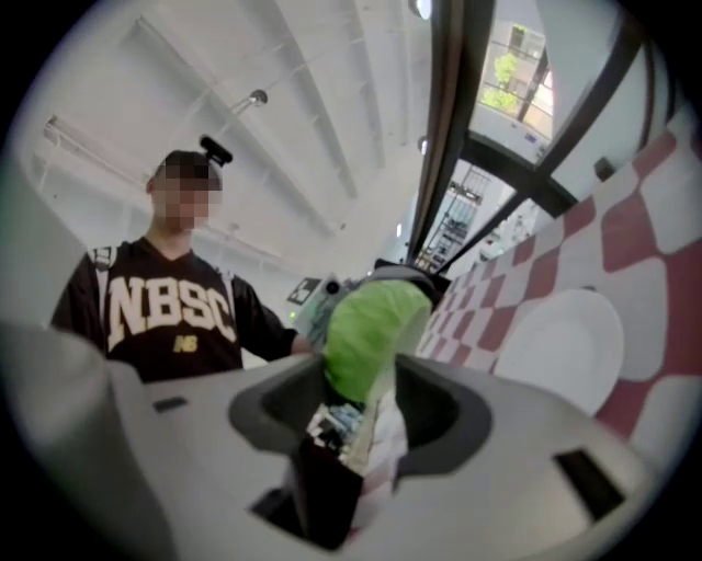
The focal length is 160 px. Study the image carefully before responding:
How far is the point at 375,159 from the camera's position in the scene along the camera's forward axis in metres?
4.793

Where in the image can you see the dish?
(559, 345)

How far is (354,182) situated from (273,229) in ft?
9.455

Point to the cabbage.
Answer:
[373,329]

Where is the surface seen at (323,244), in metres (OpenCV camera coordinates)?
(-1.001, -1.012, 5.168)

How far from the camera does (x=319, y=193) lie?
3925 millimetres

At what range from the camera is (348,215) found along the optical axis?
5107 millimetres

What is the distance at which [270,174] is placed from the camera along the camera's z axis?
2.526 meters

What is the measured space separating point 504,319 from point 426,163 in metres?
0.393

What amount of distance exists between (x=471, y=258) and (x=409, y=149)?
4.178 meters

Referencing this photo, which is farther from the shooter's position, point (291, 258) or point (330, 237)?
point (330, 237)

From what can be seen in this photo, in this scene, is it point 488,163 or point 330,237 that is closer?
point 488,163

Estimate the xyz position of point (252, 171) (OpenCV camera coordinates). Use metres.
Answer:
(-1.694, -1.756, 2.231)

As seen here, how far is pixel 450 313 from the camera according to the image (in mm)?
502

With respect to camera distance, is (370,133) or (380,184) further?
(380,184)

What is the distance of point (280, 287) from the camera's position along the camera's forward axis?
4.111 meters

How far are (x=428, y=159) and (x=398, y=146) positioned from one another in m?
6.285

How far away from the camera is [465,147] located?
248mm

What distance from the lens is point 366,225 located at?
4975 mm
